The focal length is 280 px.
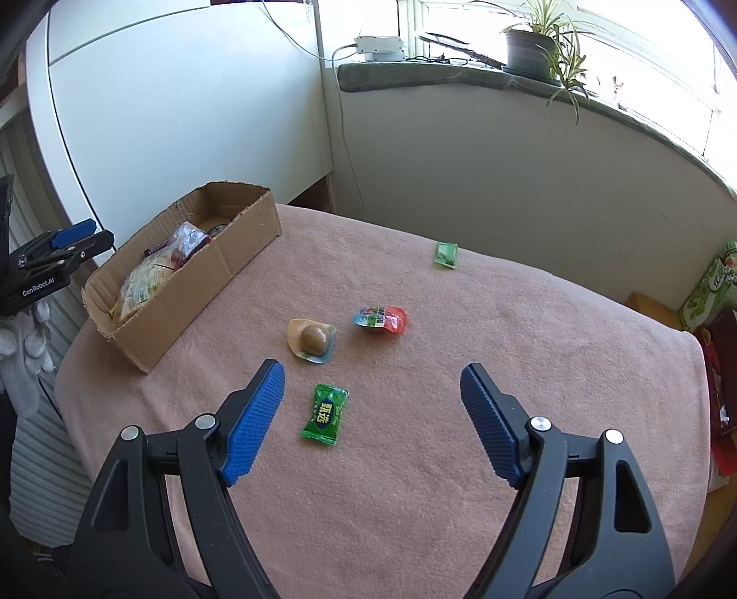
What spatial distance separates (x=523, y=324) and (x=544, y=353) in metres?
0.04

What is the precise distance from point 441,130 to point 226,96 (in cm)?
46.5

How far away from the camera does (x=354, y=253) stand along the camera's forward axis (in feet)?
1.03

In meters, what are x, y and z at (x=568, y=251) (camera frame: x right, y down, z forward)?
(0.500, -0.099, 0.585)

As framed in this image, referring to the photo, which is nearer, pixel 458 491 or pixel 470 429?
pixel 458 491

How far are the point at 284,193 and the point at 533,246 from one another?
639mm

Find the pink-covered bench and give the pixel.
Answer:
(461, 415)

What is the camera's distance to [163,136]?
321 millimetres

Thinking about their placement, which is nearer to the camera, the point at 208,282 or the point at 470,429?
the point at 470,429

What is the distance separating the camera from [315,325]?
0.25 m

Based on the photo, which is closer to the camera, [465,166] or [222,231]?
[222,231]

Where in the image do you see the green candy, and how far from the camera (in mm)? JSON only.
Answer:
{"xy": [325, 415], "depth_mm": 186}

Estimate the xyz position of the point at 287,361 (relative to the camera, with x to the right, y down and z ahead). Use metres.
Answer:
(-0.069, 0.059, 0.228)

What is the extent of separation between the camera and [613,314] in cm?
22.3

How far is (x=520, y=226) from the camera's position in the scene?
615mm

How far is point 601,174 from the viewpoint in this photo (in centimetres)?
42.8

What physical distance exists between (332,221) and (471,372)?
29.9 cm

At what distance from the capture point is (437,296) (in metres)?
0.27

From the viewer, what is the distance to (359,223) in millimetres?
353

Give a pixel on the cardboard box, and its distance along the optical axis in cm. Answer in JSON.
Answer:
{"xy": [194, 295], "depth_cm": 25.1}
